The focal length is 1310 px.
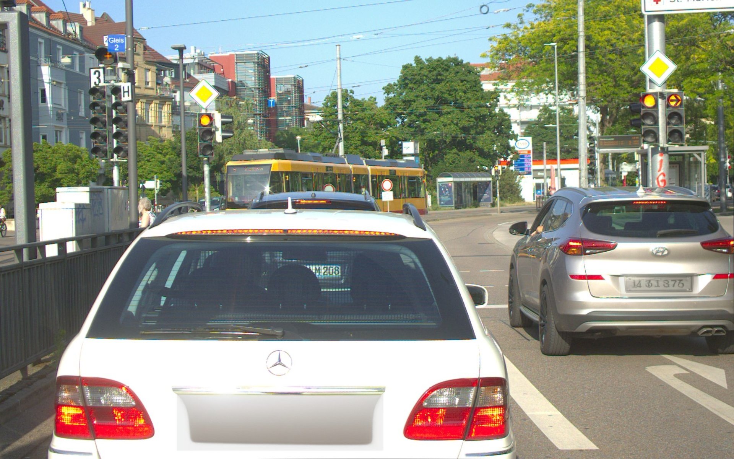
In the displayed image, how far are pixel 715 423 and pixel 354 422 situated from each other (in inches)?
197

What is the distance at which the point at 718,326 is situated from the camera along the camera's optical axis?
467 inches

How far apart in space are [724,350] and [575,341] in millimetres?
1428

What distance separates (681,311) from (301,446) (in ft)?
25.8

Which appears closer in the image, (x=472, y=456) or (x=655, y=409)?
(x=472, y=456)

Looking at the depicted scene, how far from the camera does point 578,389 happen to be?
420 inches

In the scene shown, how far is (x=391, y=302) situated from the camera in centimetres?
446

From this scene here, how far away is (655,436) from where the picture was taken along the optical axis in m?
8.58

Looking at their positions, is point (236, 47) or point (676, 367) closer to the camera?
point (676, 367)

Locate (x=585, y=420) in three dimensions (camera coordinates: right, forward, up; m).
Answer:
(1.55, 9.20, -1.37)

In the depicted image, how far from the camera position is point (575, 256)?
12.1 metres

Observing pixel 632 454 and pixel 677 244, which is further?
pixel 677 244

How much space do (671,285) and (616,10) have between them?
60.2m

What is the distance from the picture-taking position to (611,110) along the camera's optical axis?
7596 centimetres

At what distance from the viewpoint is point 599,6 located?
2748 inches

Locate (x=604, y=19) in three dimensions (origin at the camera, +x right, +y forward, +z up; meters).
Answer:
(13.17, 71.90, 11.20)

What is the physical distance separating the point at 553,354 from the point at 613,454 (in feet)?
14.9

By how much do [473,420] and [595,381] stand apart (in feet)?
22.2

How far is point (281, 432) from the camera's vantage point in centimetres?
451

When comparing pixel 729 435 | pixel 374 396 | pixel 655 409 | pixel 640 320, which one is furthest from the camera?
pixel 640 320

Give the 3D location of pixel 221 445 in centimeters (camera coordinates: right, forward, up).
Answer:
(-50, 459, -77)

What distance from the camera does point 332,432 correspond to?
4.49 metres

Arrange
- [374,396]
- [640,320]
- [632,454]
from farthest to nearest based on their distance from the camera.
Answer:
[640,320] > [632,454] > [374,396]
